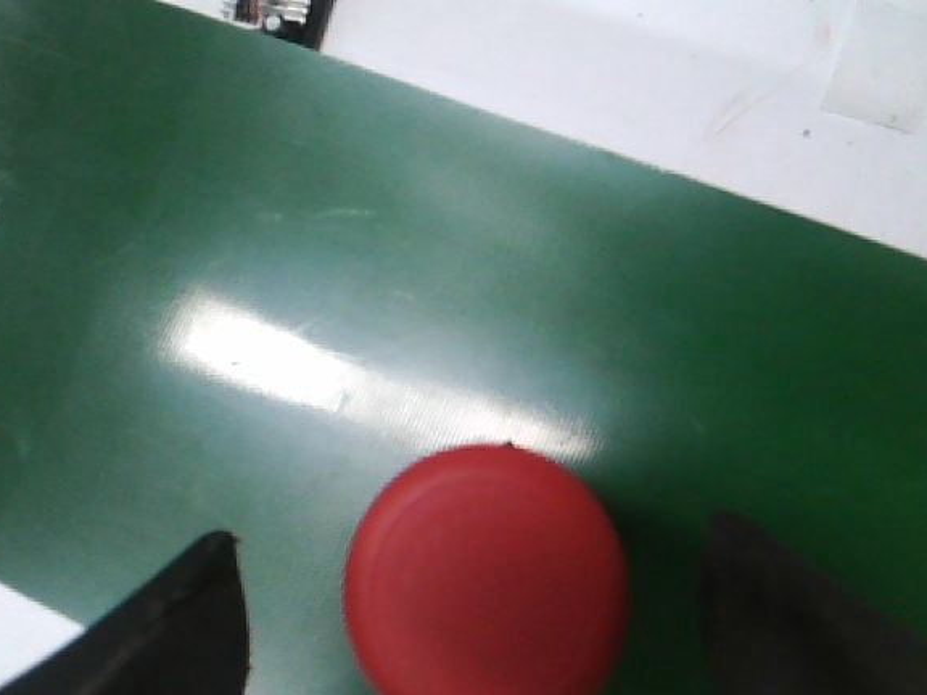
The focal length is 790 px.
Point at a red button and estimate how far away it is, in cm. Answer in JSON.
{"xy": [488, 588], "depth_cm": 11.3}
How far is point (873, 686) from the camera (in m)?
0.072
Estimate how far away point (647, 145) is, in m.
0.256
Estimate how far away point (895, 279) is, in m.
0.174
